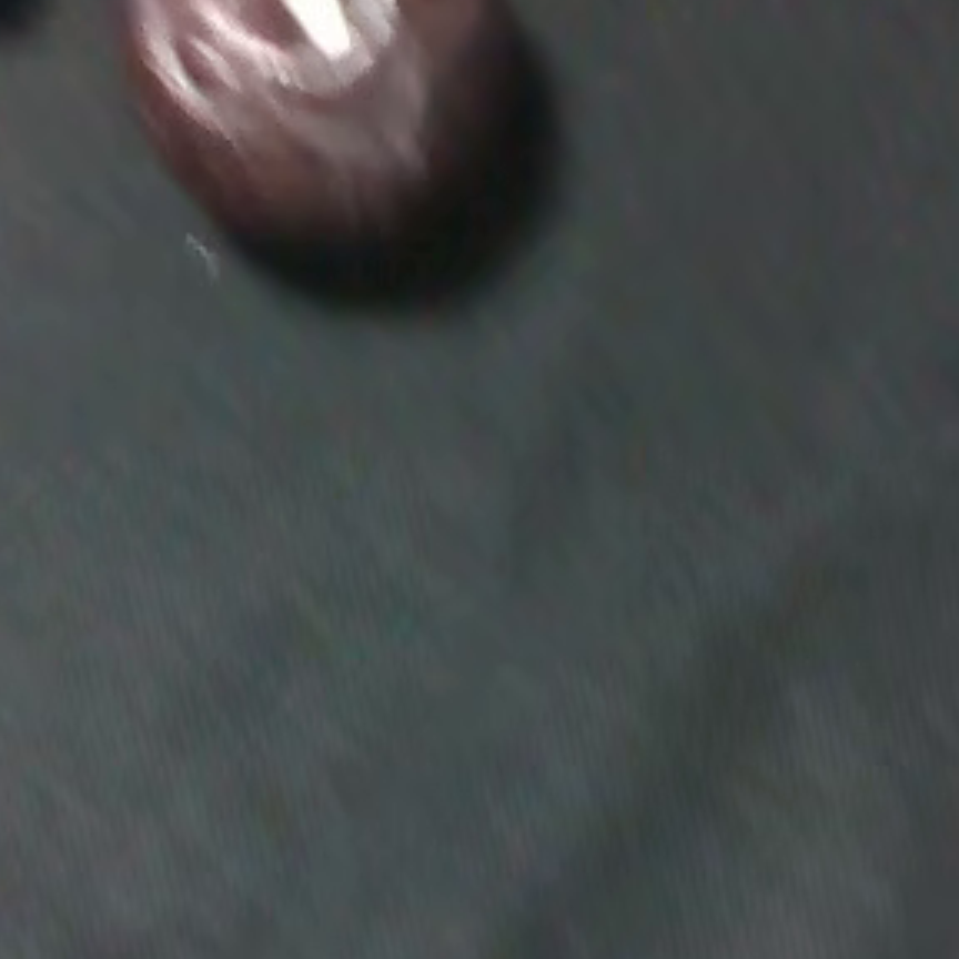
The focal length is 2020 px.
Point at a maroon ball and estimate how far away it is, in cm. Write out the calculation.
Pixel: (324, 48)
Edge pixels: (131, 48), (517, 48)
Span in pixels = 517 − 131 = 386 px
Actual span ≈ 5.7 cm
Depth = focal length × actual span ÷ span in pixels = 2020 × 5.7 ÷ 386 = 29.8 cm
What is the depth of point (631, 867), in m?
0.348
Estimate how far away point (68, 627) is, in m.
0.347
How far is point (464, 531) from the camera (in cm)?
34.4
